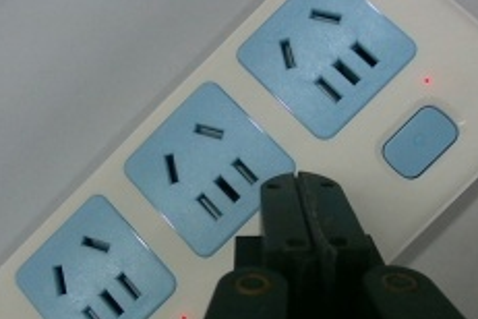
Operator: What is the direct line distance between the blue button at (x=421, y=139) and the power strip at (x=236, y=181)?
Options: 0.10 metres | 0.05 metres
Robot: 0.05 metres
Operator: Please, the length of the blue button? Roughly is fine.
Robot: 0.02 metres
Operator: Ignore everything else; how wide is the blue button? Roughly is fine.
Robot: 0.01 metres
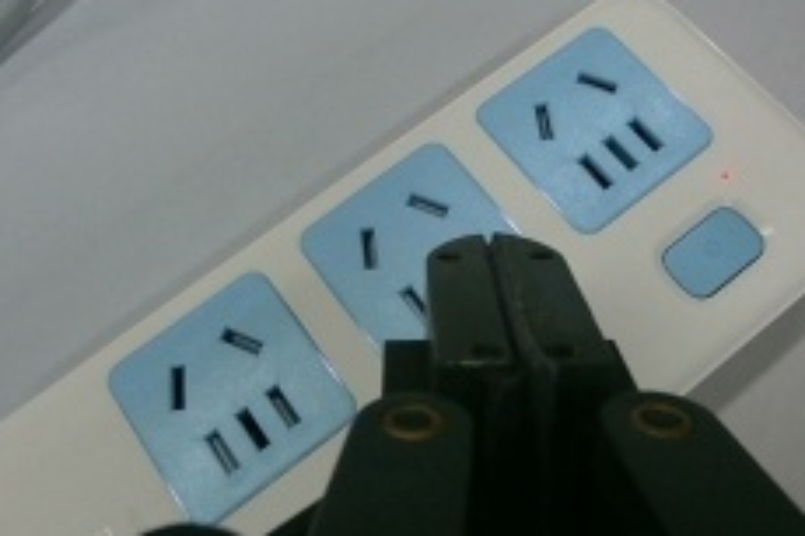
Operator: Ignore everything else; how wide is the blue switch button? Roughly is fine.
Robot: 0.01 metres
